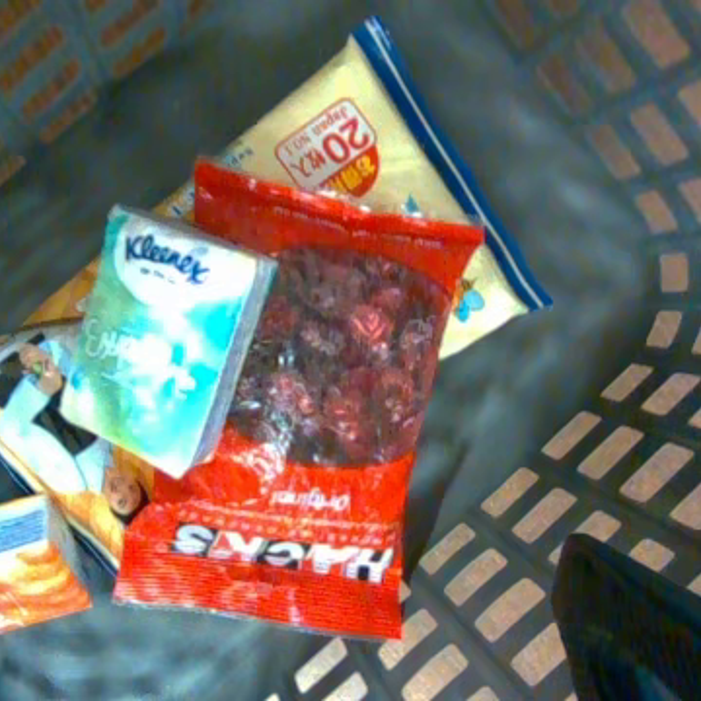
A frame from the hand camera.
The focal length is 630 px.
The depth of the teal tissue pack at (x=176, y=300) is 19.1 cm.
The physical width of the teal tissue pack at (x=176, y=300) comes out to 5.2 cm.
